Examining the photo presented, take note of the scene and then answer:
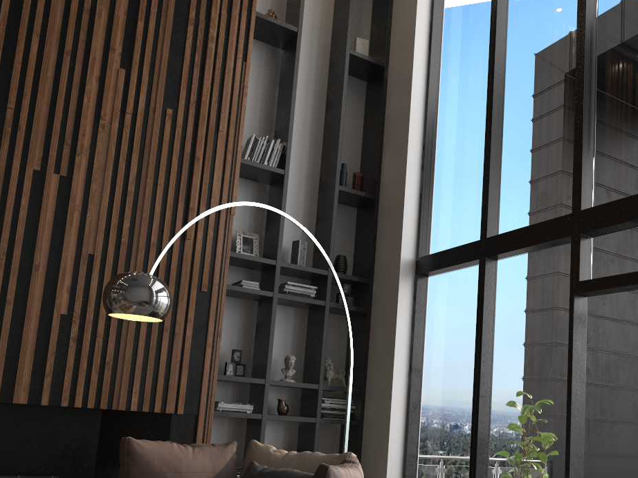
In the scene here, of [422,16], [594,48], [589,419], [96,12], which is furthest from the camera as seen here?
[589,419]

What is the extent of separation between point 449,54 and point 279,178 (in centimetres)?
194

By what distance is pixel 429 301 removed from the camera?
208 inches

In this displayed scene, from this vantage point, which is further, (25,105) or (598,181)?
(25,105)

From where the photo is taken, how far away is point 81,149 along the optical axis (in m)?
4.50

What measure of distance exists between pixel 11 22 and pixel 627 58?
4147mm

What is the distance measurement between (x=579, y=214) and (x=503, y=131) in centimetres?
124

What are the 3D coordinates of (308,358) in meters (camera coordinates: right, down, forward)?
(-0.09, 1.09, 5.46)

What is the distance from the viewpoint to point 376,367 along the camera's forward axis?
5.31m

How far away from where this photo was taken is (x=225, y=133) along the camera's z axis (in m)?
5.10

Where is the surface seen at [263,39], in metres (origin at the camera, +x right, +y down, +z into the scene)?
(-0.52, -1.83, 5.99)

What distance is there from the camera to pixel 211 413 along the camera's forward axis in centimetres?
453

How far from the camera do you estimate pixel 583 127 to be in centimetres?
408

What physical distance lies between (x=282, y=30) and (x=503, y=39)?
1.96m

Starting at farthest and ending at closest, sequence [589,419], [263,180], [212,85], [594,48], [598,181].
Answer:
[589,419] > [263,180] > [212,85] > [594,48] > [598,181]

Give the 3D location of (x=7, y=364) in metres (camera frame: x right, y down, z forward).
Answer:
(-2.08, 0.83, 4.00)

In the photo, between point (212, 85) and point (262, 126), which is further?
point (262, 126)

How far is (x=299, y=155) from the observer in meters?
5.97

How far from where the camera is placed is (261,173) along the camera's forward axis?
5.48 m

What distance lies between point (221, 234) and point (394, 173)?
5.89 feet

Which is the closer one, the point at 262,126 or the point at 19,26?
the point at 19,26

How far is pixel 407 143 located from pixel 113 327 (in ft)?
9.92

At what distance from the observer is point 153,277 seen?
287cm
